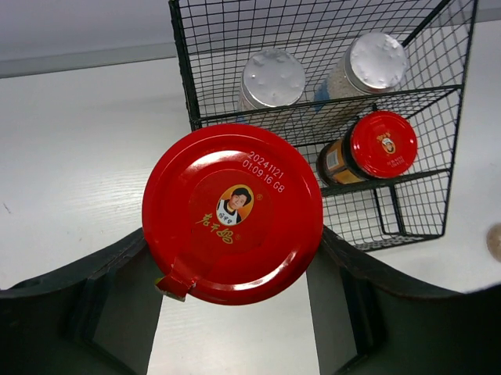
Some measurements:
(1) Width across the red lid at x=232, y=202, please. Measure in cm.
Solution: 6.4 cm
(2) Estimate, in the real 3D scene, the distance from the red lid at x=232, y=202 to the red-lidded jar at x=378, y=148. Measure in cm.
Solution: It's about 22.9 cm.
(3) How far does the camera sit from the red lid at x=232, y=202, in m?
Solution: Close to 0.107 m.
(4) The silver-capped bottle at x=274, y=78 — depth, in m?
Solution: 0.272 m.
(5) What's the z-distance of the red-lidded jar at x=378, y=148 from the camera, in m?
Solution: Depth: 0.290 m.
